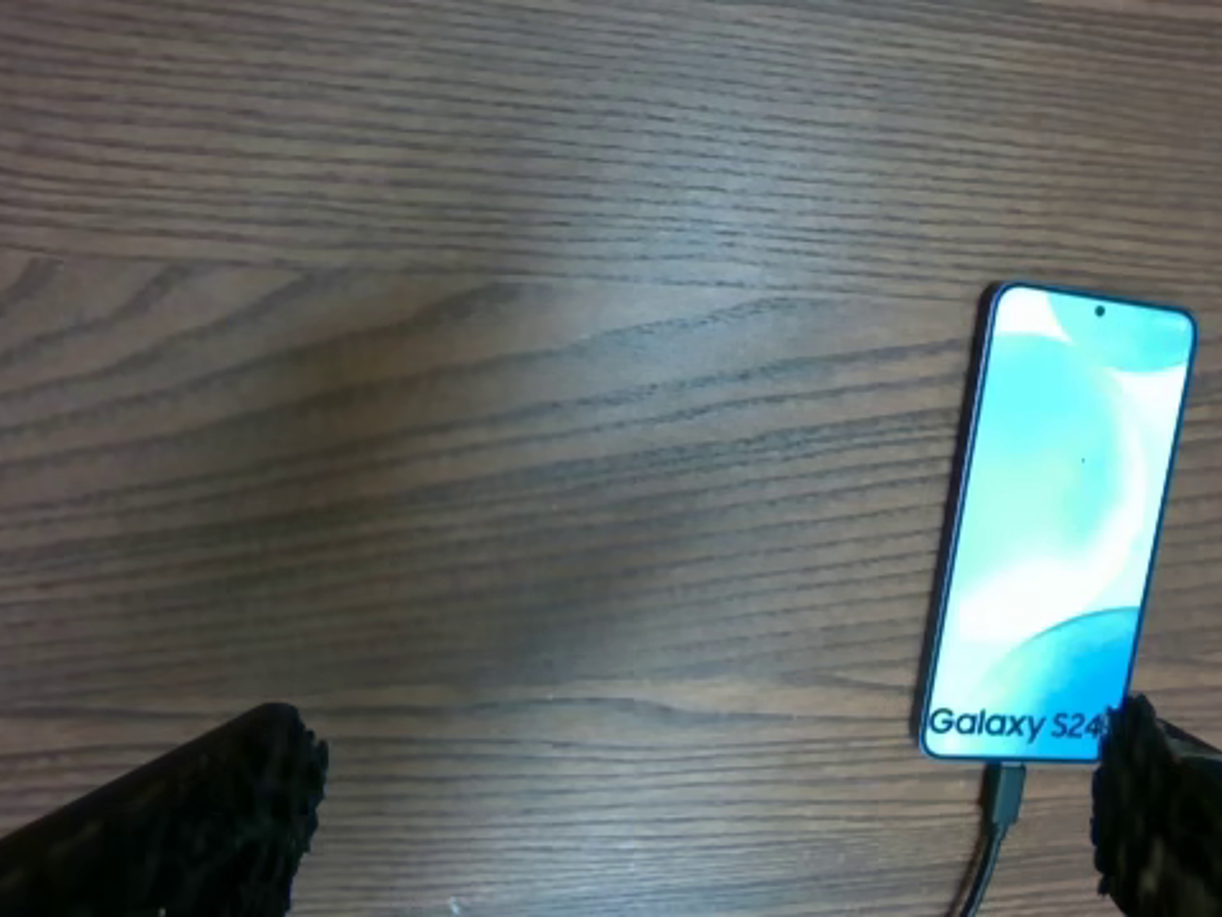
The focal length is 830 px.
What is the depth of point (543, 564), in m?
0.248
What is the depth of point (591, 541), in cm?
25.0
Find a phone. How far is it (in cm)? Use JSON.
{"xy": [1080, 373], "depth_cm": 26.5}
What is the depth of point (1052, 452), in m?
0.267
